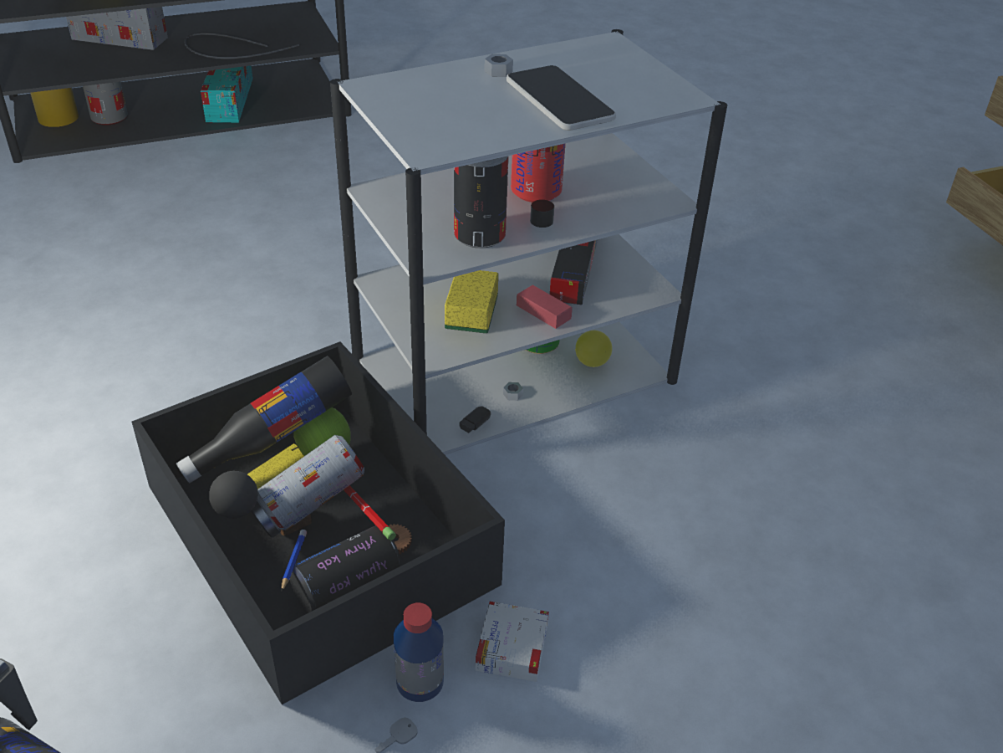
<question>Give me the depth of pixel (x=791, y=720). (in meters)</question>
<answer>1.17 meters</answer>
<question>the depth at pixel (x=461, y=526), in meters?</question>
<answer>1.32 meters</answer>
<question>Camera-to-jar located at (x=307, y=485) range, in meters?</question>
<answer>1.28 meters</answer>
<question>Give the depth of the sponge located at (x=471, y=301) relative to the camera. (in meters)</question>
<answer>1.42 meters</answer>
<question>What depth would a depth sensor at the camera report for the can located at (x=481, y=202), in meters?</question>
<answer>1.27 meters</answer>
<question>Tell me the distance from the viewpoint to the cylinder located at (x=542, y=213). (in meters)</question>
<answer>1.35 meters</answer>
<question>Give me the range from the camera to pixel (x=538, y=141). (in meters)</question>
<answer>1.23 meters</answer>
<question>closer one? pixel (x=56, y=627) / pixel (x=339, y=349)</question>
<answer>Pixel (x=56, y=627)</answer>
